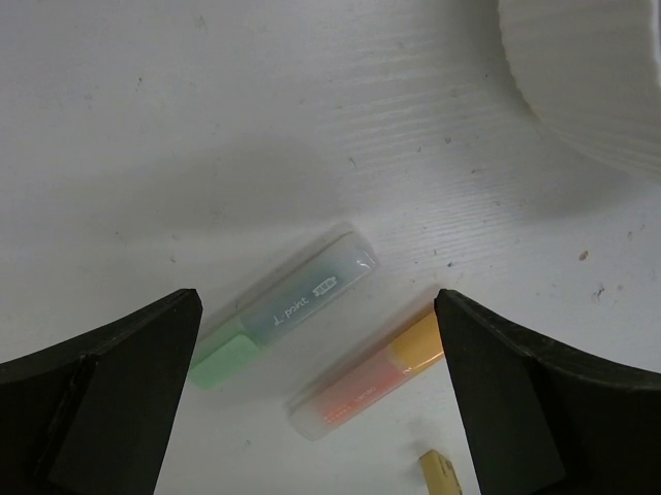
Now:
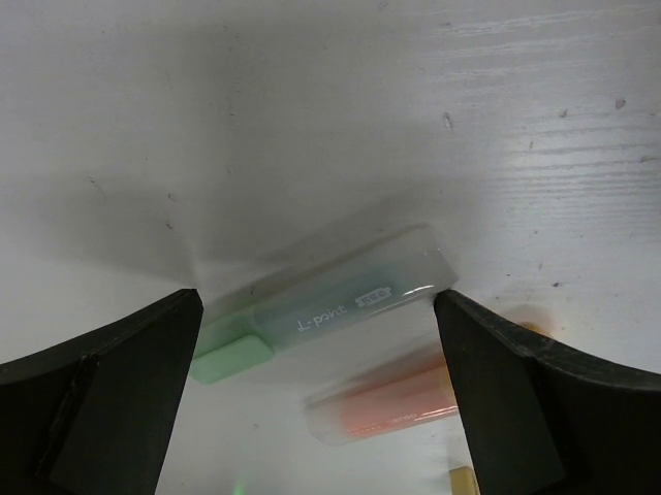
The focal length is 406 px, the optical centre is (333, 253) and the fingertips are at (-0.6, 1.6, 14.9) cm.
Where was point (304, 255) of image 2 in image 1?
[272, 268]
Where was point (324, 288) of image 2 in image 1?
[290, 288]
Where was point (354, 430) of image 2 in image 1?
[330, 416]
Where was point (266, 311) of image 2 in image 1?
[249, 314]
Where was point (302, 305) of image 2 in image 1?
[275, 305]
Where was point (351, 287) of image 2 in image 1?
[309, 283]
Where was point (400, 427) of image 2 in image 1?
[366, 405]
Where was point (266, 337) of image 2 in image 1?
[251, 335]
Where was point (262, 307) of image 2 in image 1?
[246, 312]
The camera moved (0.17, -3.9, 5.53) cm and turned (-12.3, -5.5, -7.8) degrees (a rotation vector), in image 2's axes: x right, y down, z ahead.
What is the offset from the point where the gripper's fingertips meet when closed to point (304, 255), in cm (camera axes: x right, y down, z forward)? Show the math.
Same point in image 1: (272, 268)
Lens distortion: small
Without the rotation = (272, 268) rotated by (12.3, 5.5, 7.8) degrees = (315, 175)
Parallax in y = 175 − 255 = -80 px
Pixels from centre = 175 − 253 = -78 px
Depth = (focal length × move down − pixels from centre × move ahead) ÷ parallax = (406 × (-3.9) − (-78) × 5.53) ÷ (-80) = (-1583.4 − (-431.34)) ÷ (-80) = -1152.06 ÷ (-80) = 14.4 cm
Right of the camera = (x − centre x) × depth ÷ focal length = (304 − 333) × 14.4 ÷ 406 = -1.0 cm
Down from the camera = (y − centre y) × depth ÷ focal length = (255 − 253) × 14.4 ÷ 406 = 0.1 cm
From the fingertips = (right, down, depth) − fingertips = (-1.0, 0.1, 14.4) − (-0.6, 1.6, 14.9) = (-0.4, -1.5, -0.5) cm
Between the fingers? maybe
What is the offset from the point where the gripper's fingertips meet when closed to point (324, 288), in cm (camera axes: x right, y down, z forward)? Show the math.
Same point in image 1: (290, 288)
Lens distortion: small
Without the rotation = (290, 288) rotated by (12.3, 5.5, 7.8) degrees = (331, 197)
Parallax in y = 197 − 288 = -91 px
Pixels from centre = 197 − 253 = -56 px
Depth = (focal length × move down − pixels from centre × move ahead) ÷ parallax = (406 × (-3.9) − (-56) × 5.53) ÷ (-91) = (-1583.4 − (-309.68)) ÷ (-91) = -1273.72 ÷ (-91) = 14.0 cm
Right of the camera = (x − centre x) × depth ÷ focal length = (324 − 333) × 14.0 ÷ 406 = -0.3 cm
Down from the camera = (y − centre y) × depth ÷ focal length = (288 − 253) × 14.0 ÷ 406 = 1.2 cm
From the fingertips = (right, down, depth) − fingertips = (-0.3, 1.2, 14.0) − (-0.6, 1.6, 14.9) = (0.3, -0.4, -0.9) cm
Between the fingers? yes
